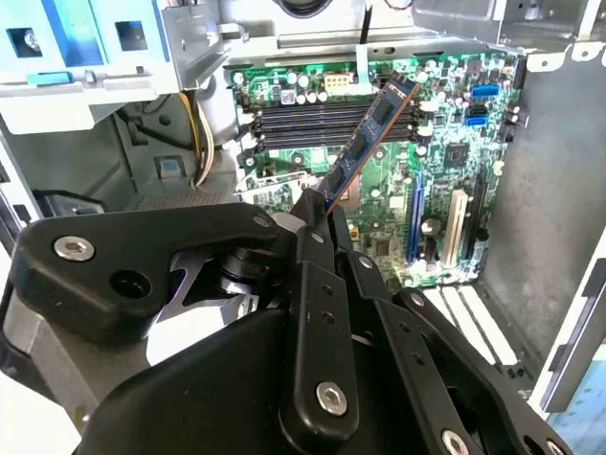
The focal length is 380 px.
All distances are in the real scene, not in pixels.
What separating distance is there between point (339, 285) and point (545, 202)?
0.286m

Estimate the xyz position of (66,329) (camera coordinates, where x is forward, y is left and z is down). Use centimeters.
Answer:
(6.6, 4.1, 1.8)

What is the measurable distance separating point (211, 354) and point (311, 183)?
295 millimetres

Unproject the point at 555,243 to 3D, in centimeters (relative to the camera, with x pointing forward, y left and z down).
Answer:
(29.8, -20.1, 1.3)

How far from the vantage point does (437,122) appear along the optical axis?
0.331 m

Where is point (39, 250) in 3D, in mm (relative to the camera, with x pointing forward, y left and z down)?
(65, 46, 4)

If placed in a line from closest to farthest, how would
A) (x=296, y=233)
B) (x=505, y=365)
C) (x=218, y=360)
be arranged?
(x=218, y=360) → (x=296, y=233) → (x=505, y=365)

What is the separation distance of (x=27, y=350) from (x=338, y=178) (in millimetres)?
113

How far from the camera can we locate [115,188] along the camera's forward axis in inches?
12.71

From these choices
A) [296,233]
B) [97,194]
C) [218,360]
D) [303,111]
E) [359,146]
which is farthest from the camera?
[303,111]

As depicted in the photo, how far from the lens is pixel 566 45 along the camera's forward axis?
176 mm

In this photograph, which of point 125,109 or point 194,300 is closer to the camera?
point 194,300

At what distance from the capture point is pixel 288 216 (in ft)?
0.435

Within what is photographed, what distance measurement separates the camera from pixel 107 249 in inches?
2.87

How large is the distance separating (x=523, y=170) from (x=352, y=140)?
0.252 metres

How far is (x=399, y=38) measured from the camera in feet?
1.008

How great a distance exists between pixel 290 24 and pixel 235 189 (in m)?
0.143

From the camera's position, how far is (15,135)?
0.186 metres

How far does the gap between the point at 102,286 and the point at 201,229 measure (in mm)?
30

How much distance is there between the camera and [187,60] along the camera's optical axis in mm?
190

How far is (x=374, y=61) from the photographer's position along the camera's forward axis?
305mm

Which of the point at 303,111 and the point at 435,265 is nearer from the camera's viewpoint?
the point at 303,111

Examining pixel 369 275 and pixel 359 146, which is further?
pixel 359 146
